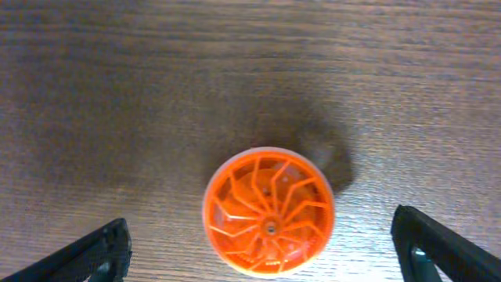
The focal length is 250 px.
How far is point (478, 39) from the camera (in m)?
0.12
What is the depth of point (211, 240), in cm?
9.9
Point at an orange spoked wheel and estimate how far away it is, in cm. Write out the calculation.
Position in the image: (268, 200)
Edges: (213, 245), (323, 177)
Apparent size = sqrt((323 - 213)^2 + (245 - 177)^2) = 129 px
Actual size ≈ 5.1 cm
Distance from the camera = focal length * actual size / apparent size = 250 * 5.1 / 129 = 9.9 cm
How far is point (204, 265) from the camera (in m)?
0.12
